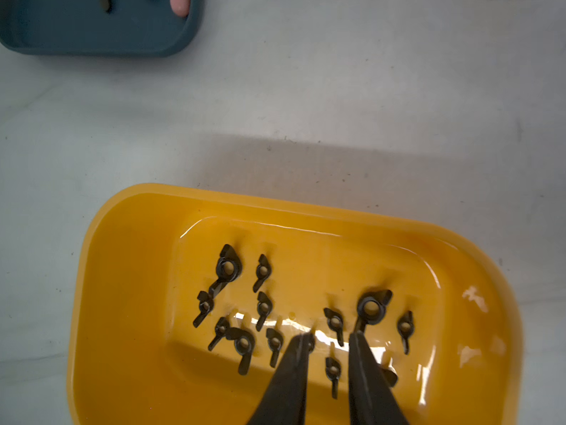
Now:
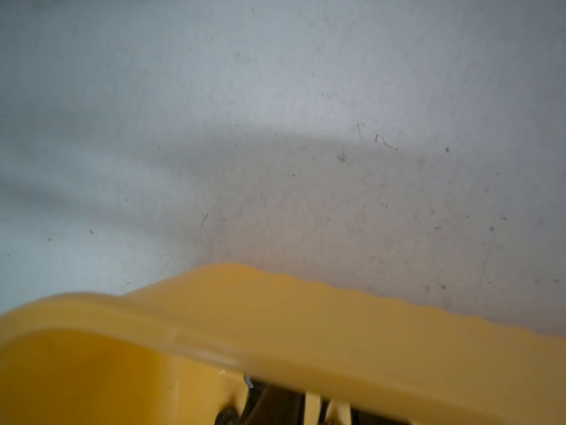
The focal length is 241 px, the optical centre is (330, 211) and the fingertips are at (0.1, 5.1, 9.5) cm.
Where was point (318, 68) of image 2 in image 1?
[257, 106]
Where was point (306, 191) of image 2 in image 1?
[251, 166]
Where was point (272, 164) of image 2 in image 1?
[233, 153]
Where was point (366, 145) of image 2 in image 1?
[280, 141]
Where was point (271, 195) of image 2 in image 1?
[233, 170]
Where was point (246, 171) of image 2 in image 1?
[220, 158]
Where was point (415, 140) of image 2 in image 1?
[304, 137]
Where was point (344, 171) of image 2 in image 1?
[270, 155]
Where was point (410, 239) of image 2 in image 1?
[304, 189]
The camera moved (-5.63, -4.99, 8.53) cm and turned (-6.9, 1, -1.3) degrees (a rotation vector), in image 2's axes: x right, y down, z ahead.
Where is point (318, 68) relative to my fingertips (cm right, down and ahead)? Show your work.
Match in image 1: (257, 106)
Lens distortion: small
With the camera's turn undone = (257, 106) rotated by (6.9, -1, 1.3) degrees = (250, 67)
Parallax in x = 250 - 318 = -68 px
Pixels from centre = 250 - 330 = -80 px
Depth = (focal length * move right - pixels from centre * move ahead) / parallax = (241 * (-5.63) - (-80) * 8.53) / (-68) = (-1356.83 - (-682.4)) / (-68) = -674.43 / (-68) = 9.9 cm
Right of the camera: about -0.5 cm
Down from the camera: about -5.5 cm
From the fingertips = (right, down, depth) - fingertips = (-0.5, -5.5, 9.9) - (0.1, 5.1, 9.5) = (-0.6, -10.6, 0.4) cm
Between the fingers? no
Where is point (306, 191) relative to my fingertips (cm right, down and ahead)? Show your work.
Match in image 1: (251, 166)
Lens distortion: small
With the camera's turn undone = (251, 166) rotated by (6.9, -1, 1.3) degrees = (245, 133)
Parallax in x = 245 - 306 = -61 px
Pixels from centre = 245 - 330 = -85 px
Depth = (focal length * move right - pixels from centre * move ahead) / parallax = (241 * (-5.63) - (-85) * 8.53) / (-61) = (-1356.83 - (-725.05)) / (-61) = -631.78 / (-61) = 10.4 cm
Right of the camera = (x - centre x) * depth / focal length = (306 - 330) * 10.4 / 241 = -1.0 cm
Down from the camera = (y - centre y) * depth / focal length = (191 - 211) * 10.4 / 241 = -0.9 cm
From the fingertips = (right, down, depth) - fingertips = (-1.0, -0.9, 10.4) - (0.1, 5.1, 9.5) = (-1.1, -6.0, 0.9) cm
Between the fingers? no
